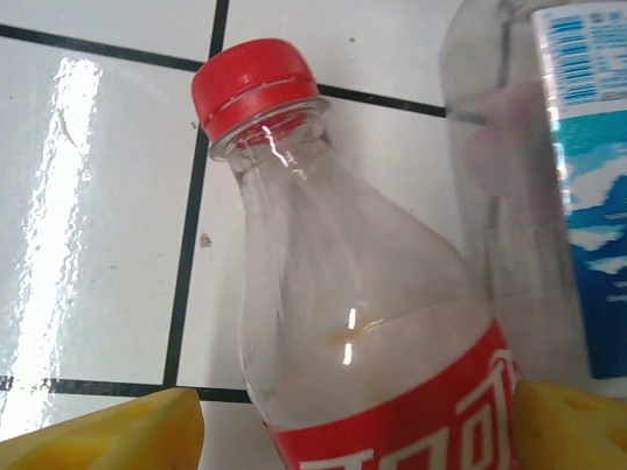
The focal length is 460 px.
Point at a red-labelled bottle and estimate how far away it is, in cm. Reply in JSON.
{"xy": [380, 367], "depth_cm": 8.9}
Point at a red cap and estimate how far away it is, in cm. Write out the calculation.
Position in the image: (263, 75)
Endpoints: (195, 107), (303, 59)
Size in pixels = sqrt((303 - 195)^2 + (107 - 59)^2) = 118 px
Real size ≈ 2.7 cm
Depth = focal length * real size / size in pixels = 460 * 2.7 / 118 = 10.5 cm
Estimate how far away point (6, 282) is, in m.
0.128
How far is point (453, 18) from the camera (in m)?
0.164
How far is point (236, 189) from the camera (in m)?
0.144
